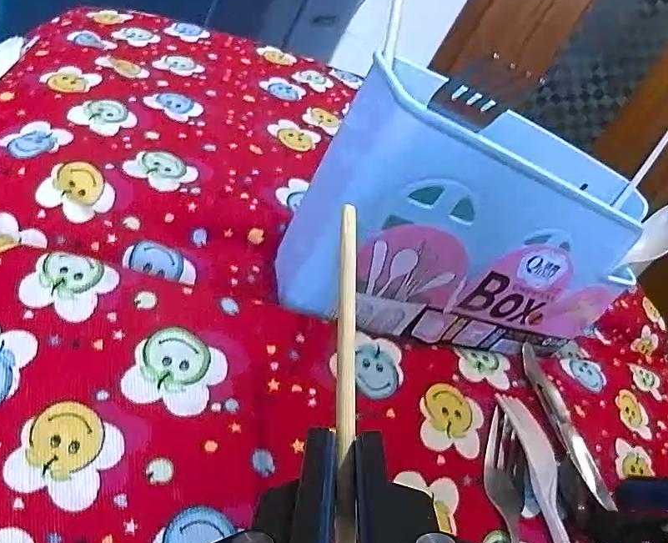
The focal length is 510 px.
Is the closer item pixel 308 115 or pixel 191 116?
pixel 191 116

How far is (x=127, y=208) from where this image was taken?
0.790 ft

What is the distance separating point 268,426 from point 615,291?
0.683ft

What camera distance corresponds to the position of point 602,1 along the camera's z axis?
1165mm

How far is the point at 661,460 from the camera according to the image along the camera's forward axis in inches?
10.43

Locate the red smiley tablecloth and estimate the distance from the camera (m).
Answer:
(69, 372), 0.164 m

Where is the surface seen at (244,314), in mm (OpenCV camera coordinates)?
(-38, 18, 217)

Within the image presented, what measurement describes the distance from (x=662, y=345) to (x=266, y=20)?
101.0 cm

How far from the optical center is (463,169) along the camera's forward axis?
19.0cm

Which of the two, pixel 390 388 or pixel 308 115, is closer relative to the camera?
pixel 390 388

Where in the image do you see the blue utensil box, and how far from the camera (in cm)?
(444, 205), 20.1 cm

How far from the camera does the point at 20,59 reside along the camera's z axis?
0.288 meters

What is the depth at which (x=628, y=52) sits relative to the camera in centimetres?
120.9

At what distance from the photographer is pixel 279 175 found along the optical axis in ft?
1.006

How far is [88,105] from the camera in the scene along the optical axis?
0.895ft

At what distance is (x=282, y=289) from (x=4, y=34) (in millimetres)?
517

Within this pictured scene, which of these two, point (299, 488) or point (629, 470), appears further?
point (629, 470)

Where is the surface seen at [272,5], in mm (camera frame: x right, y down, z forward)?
(-139, -590, 1028)

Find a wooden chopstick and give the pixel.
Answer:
(347, 323)

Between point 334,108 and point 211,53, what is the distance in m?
0.115
